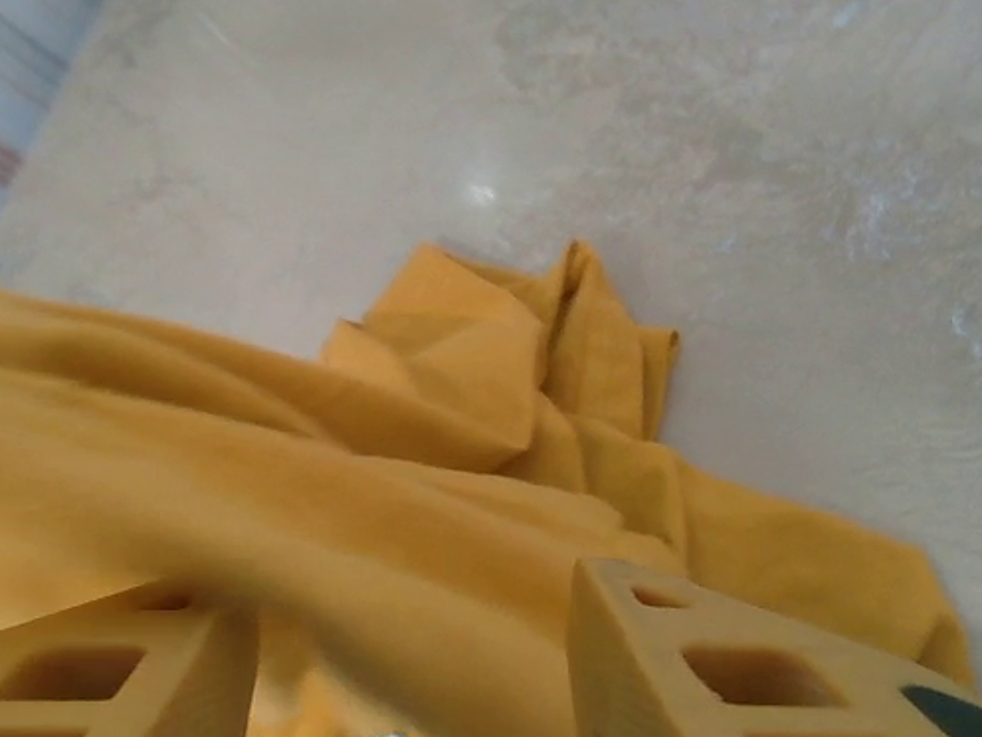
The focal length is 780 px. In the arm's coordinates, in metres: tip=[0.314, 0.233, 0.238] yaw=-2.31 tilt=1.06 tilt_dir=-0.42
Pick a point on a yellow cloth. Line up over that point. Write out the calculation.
Yellow cloth: at (2, 460)
Going straight down, the gripper lands at: (414, 597)
Gap right in the picture ≈ -0.033 m
Gap up in the picture ≈ 0.013 m
Picture right, in the arm's axes = (cos(yaw), sin(yaw)) = (cos(-2.31), sin(-2.31)) = (-0.674, -0.739)
Picture up, in the arm's axes = (-sin(yaw), cos(yaw)) = (0.739, -0.674)
Move = gap right × picture right + gap up × picture up = -0.033 × (-0.674, -0.739) + 0.013 × (0.739, -0.674) = (0.032, 0.016) m
New position = tip + move = (0.314, 0.233) + (0.032, 0.016) = (0.346, 0.249) m
Distance to move = √(0.032² + 0.016²) = 0.036 m
Lined up before the move (within 0.02 m)? 0.036 ≥ 0.02, so no
